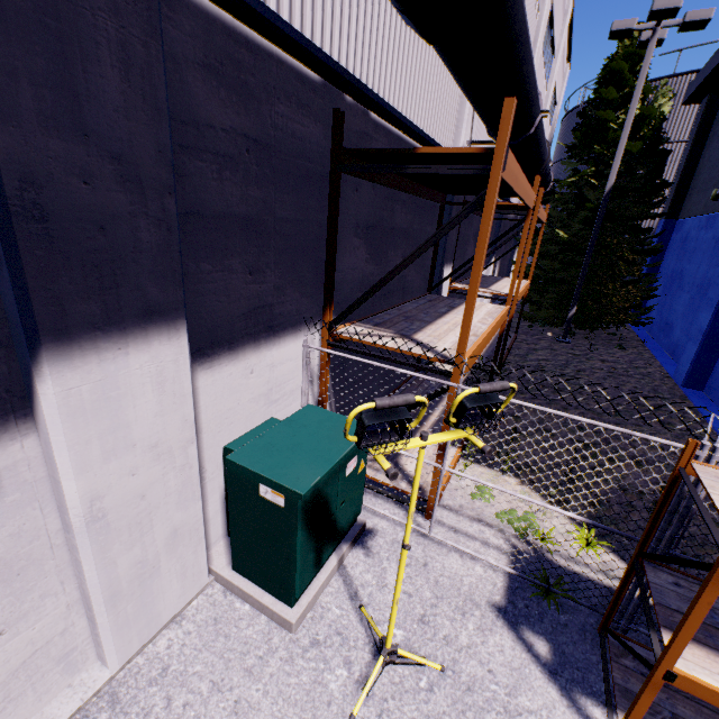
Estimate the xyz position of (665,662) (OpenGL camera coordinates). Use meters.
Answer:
(2.04, -2.02, -2.40)

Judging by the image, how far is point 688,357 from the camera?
10.4 m

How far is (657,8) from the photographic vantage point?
9828 mm

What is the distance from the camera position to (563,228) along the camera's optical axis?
17.6 meters

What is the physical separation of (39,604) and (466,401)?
326cm

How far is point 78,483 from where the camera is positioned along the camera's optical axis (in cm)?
233

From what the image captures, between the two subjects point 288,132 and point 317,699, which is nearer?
point 317,699

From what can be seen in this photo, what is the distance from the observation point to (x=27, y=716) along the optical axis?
2.61 m

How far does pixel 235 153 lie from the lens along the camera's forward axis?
3.03 metres

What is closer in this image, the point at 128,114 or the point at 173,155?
the point at 128,114

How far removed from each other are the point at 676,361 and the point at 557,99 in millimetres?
22337

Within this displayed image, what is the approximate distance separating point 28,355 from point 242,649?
301 centimetres

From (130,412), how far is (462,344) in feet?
10.3

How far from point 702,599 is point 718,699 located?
29.9 inches

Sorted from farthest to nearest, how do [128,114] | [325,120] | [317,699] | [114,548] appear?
[325,120] → [317,699] → [114,548] → [128,114]

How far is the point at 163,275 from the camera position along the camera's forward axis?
98.6 inches

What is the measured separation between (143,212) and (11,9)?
94 centimetres

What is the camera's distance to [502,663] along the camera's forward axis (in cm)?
331

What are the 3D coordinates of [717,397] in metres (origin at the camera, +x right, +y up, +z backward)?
(9.31, -0.98, -9.35)

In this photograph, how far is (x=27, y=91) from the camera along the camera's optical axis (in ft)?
5.56

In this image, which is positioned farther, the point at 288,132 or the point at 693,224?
the point at 693,224

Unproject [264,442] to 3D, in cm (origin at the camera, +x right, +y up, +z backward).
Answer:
(-93, -81, -354)

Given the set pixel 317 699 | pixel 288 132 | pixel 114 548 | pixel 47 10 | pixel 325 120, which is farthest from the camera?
pixel 325 120
